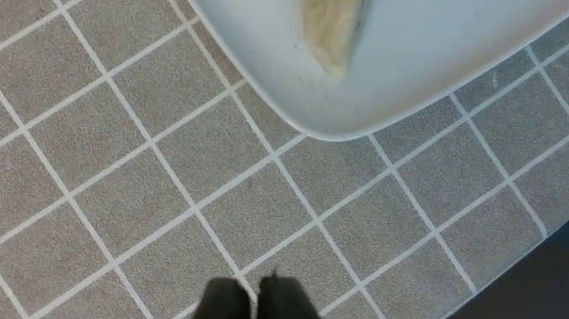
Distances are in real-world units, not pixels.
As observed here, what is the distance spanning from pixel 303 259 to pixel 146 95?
11.3 centimetres

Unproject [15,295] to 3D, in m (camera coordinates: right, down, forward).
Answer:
(-0.127, 0.065, 0.356)

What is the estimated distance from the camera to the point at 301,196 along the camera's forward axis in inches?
15.08

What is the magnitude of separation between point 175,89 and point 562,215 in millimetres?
211

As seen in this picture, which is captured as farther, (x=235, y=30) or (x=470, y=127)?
(x=470, y=127)

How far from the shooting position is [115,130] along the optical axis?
0.37 metres

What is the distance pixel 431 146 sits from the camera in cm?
39.6

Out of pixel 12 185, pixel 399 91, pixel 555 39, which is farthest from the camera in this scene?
pixel 555 39

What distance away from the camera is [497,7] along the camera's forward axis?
398 millimetres

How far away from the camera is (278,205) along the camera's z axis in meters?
0.38

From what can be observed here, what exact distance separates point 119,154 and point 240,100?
6.6cm

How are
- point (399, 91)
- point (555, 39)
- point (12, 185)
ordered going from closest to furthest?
point (12, 185) < point (399, 91) < point (555, 39)

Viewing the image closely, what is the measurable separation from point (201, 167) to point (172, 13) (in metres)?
0.08

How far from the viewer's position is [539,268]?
64.0cm

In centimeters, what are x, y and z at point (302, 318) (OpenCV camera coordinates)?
(0.2, 2.1, 10.0)

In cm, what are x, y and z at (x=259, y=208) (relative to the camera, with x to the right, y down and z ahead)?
(-1.3, 2.4, 37.9)

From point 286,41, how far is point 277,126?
0.140ft

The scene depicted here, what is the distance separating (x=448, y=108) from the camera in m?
0.40

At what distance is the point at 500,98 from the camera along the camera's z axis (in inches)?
15.92

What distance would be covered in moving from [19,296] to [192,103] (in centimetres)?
12.4

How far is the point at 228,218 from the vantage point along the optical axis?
1.233 feet

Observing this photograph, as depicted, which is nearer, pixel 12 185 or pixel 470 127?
pixel 12 185
